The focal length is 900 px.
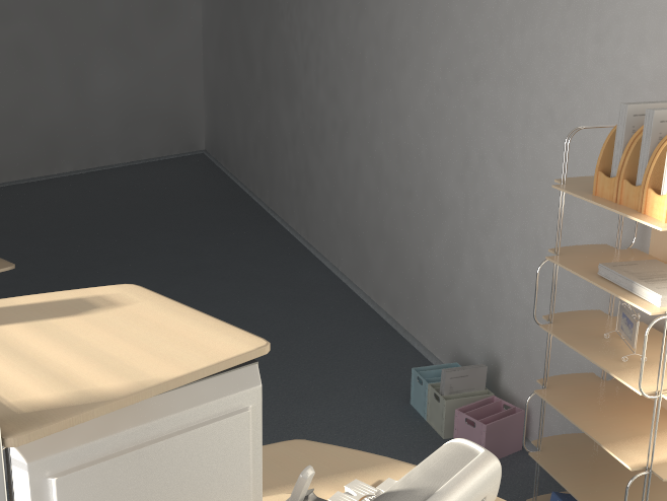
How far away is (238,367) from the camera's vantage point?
177 cm

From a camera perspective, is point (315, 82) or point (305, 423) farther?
point (315, 82)

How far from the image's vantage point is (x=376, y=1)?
5.36m

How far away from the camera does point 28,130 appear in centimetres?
895

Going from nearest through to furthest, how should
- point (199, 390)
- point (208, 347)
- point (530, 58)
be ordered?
point (208, 347)
point (199, 390)
point (530, 58)

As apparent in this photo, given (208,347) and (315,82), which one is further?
(315,82)

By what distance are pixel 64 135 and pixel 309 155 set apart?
11.8 ft

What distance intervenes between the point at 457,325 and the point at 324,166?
7.14 ft

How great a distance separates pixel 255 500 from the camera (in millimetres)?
1836

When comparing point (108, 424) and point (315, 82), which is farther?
point (315, 82)

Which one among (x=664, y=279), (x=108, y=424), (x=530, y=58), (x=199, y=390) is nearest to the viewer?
(x=108, y=424)

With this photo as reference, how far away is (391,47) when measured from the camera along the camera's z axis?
5211 millimetres

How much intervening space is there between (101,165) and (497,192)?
640cm

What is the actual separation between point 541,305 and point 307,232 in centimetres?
332

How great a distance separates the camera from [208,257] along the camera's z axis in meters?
6.73

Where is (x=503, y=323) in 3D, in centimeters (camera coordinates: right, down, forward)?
(79, 34, 427)

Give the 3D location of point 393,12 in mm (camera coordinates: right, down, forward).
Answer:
(342, -1356, 5141)

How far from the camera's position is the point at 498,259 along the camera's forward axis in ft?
14.0

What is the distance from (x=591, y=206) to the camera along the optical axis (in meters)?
3.55

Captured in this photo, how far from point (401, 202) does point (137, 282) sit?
2.03m

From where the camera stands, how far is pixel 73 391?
1279 millimetres

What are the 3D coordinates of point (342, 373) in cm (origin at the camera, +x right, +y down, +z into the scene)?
(4, 66, 483)

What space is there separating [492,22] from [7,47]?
6.01 metres
